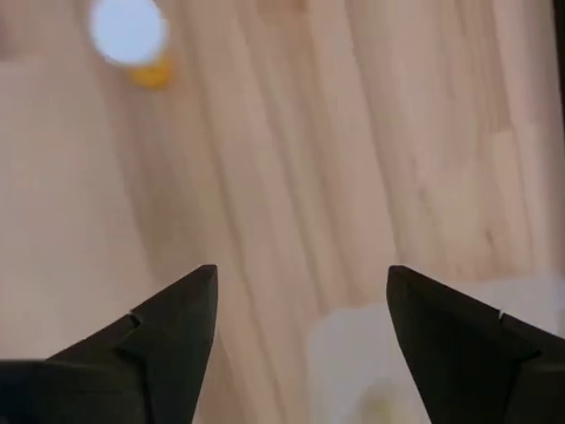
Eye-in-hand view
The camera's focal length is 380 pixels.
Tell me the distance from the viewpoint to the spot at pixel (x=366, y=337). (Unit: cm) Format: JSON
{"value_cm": 24.8}
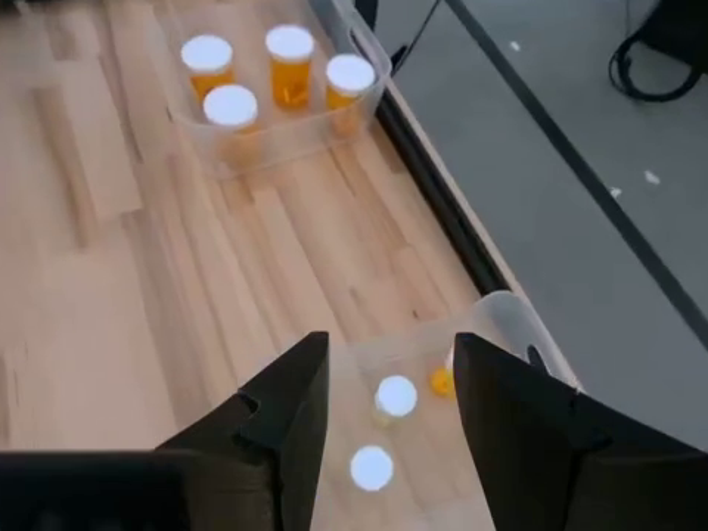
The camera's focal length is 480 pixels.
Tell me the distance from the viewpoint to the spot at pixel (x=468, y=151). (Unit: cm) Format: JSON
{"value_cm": 158.7}
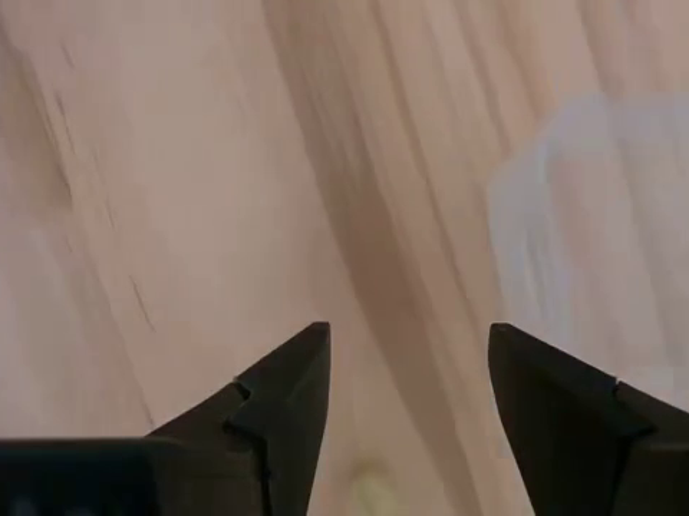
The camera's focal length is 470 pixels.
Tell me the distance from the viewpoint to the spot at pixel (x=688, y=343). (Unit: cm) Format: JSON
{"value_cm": 22.8}
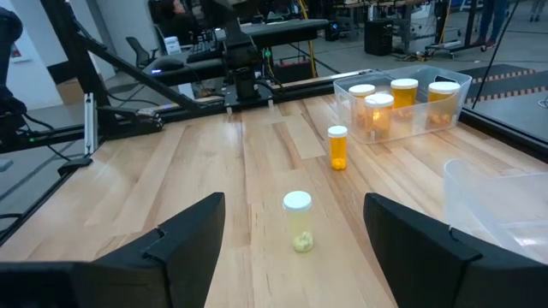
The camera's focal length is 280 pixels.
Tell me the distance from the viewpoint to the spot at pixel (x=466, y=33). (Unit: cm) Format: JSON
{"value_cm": 370.3}
